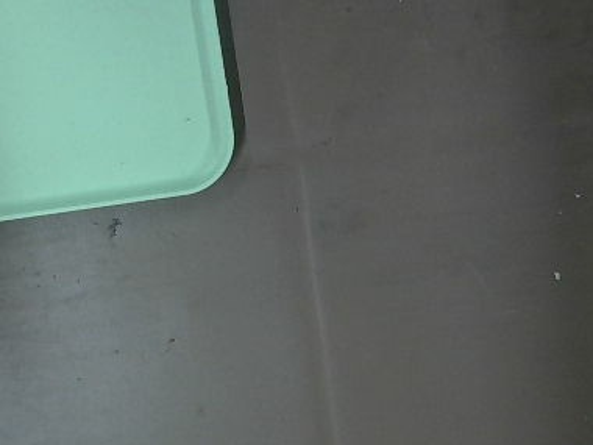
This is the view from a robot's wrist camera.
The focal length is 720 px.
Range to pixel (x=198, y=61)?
44 cm
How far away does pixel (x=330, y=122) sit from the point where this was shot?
45 cm
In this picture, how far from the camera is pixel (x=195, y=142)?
45 cm
